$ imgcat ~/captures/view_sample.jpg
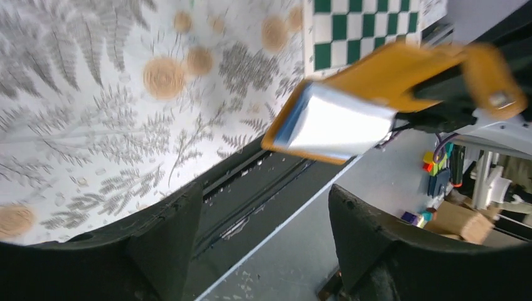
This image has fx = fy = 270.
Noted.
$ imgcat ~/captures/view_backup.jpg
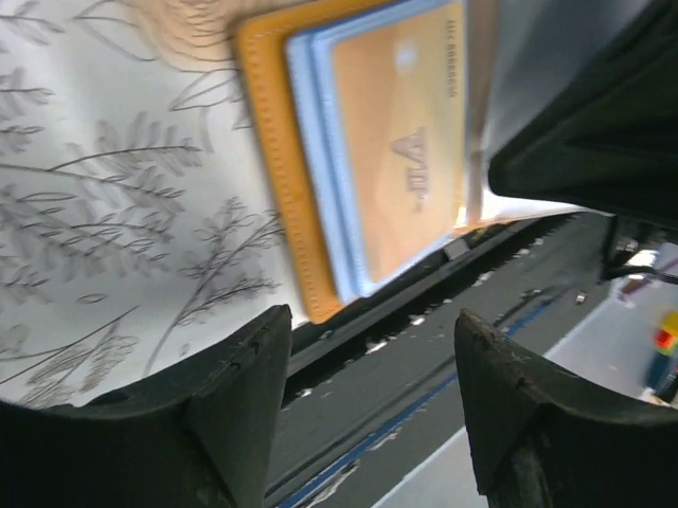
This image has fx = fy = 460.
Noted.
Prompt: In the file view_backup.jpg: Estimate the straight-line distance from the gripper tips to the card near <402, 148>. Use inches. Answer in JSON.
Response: {"estimate_in": 2.3}

